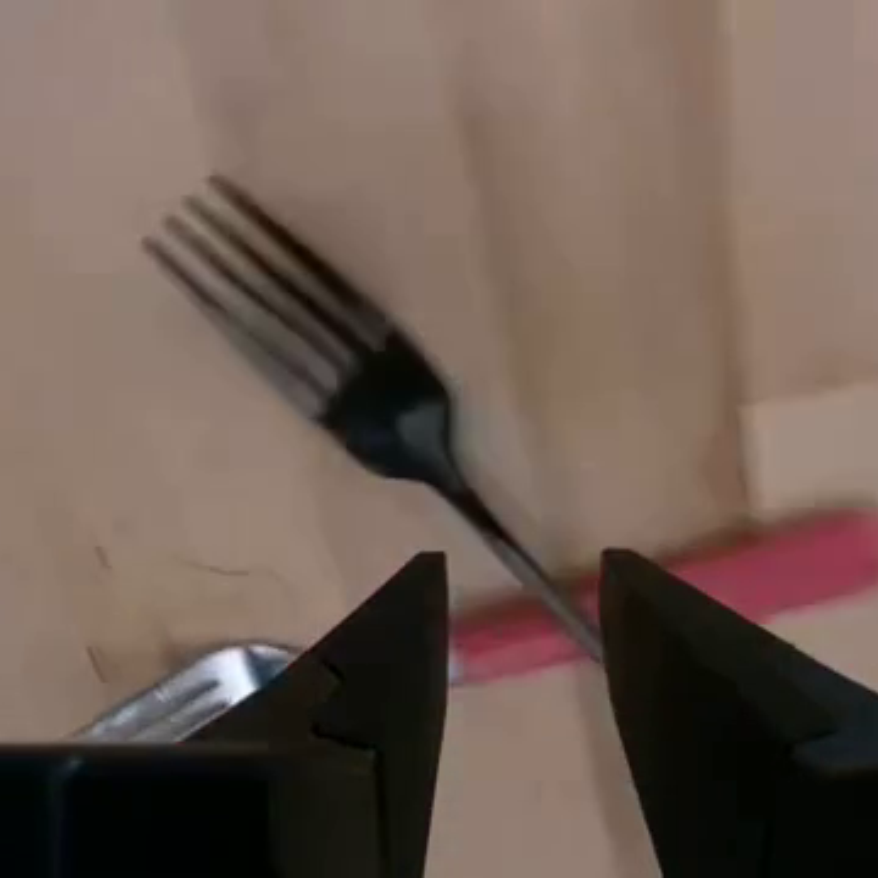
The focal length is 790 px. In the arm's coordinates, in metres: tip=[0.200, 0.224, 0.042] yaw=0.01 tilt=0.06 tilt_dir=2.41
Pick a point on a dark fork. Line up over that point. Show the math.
Dark fork: pixel (342, 362)
Going straight down, the gripper lands at: (522, 452)
Gap right in the picture ≈ -0.035 m
Gap up in the picture ≈ 0.019 m
Picture right, in the arm's axes = (cos(yaw), sin(yaw)) = (cos(0.01), sin(0.01)) = (1.000, 0.010)
Picture up, in the arm's axes = (-sin(yaw), cos(yaw)) = (-0.010, 1.000)
Move = gap right × picture right + gap up × picture up = -0.035 × (1.000, 0.010) + 0.019 × (-0.010, 1.000) = (-0.035, 0.019) m
Goal = tip + move = (0.200, 0.224) + (-0.035, 0.019) = (0.165, 0.243) m
Length of the move = √((-0.035)² + 0.019²) = 0.040 m
Lined up before moving (within 0.02 m)? 0.040 ≥ 0.02, so no
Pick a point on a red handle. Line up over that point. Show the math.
Red handle: pixel (823, 559)
Going straight down, the gripper lands at: (522, 452)
Gap right in the picture ≈ 0.063 m
Gap up in the picture ≈ -0.022 m
Picture right, in the arm's axes = (cos(yaw), sin(yaw)) = (cos(0.01), sin(0.01)) = (1.000, 0.010)
Picture up, in the arm's axes = (-sin(yaw), cos(yaw)) = (-0.010, 1.000)
Move = gap right × picture right + gap up × picture up = 0.063 × (1.000, 0.010) + (-0.022) × (-0.010, 1.000) = (0.063, -0.021) m
Goal = tip + move = (0.200, 0.224) + (0.063, -0.021) = (0.263, 0.203) m
Length of the move = √(0.063² + (-0.021)²) = 0.066 m
Lined up before moving (within 0.02 m)? 0.066 ≥ 0.02, so no
